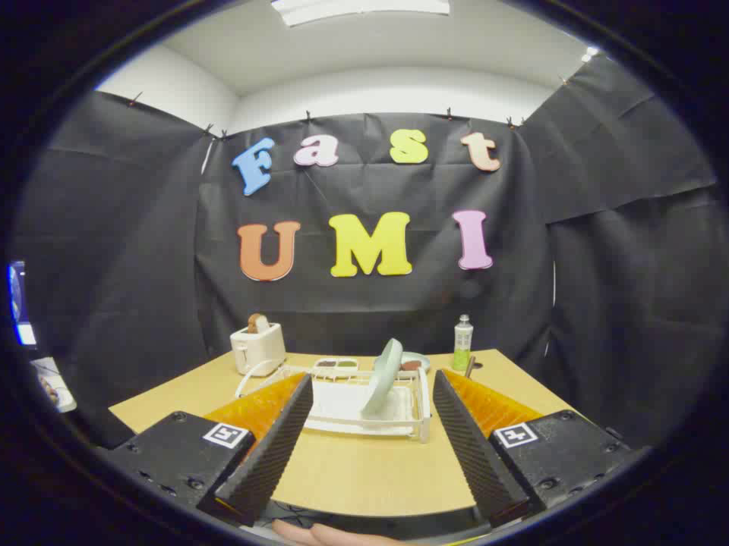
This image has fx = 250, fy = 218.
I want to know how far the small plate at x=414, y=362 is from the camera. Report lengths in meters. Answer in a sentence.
The estimated depth of the small plate at x=414, y=362 from the camera is 0.810 meters.
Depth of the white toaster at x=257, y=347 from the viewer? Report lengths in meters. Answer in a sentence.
From where the picture was taken, the white toaster at x=257, y=347 is about 0.696 meters away.
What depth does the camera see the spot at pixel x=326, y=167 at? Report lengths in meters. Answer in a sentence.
Looking through the camera, the spot at pixel x=326, y=167 is about 1.095 meters away.
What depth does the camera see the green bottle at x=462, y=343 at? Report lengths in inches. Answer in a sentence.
From where the picture was taken, the green bottle at x=462, y=343 is about 28.6 inches away.
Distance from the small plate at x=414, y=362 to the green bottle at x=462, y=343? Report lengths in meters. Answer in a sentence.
The estimated distance from the small plate at x=414, y=362 to the green bottle at x=462, y=343 is 0.195 meters.
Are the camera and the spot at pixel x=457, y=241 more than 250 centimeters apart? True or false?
false
